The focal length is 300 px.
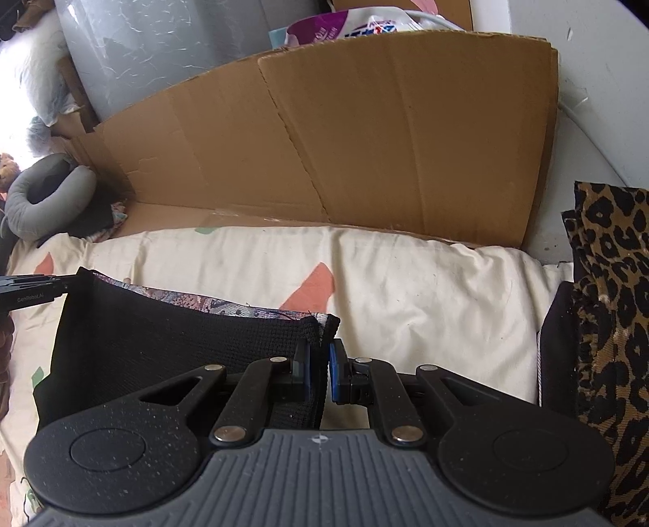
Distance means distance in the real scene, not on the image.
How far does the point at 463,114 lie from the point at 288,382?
0.687 ft

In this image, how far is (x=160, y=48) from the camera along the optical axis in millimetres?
314

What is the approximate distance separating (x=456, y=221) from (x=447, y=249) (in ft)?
0.11

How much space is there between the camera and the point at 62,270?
428 mm

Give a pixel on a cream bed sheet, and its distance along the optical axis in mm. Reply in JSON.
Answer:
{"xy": [406, 284], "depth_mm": 255}

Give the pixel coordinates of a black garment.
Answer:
(170, 341)

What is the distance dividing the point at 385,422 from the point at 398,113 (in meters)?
0.22

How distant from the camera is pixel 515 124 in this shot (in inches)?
6.44

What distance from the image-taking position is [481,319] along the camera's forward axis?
21.1cm

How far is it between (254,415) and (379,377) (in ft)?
0.13

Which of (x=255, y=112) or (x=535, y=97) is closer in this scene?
(x=535, y=97)

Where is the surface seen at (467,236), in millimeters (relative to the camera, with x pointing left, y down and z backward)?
(-152, -38, -283)

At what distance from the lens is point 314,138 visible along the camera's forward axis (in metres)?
0.27

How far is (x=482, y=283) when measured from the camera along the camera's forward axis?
232 mm

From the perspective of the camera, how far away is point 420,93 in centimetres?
18.3

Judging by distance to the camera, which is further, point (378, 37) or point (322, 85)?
point (322, 85)

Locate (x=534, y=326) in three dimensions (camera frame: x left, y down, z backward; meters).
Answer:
(-0.166, 0.042, -0.188)

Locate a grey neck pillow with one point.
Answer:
(53, 195)

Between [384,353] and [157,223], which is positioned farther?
[157,223]

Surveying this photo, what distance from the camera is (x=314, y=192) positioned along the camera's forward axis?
33.9 centimetres
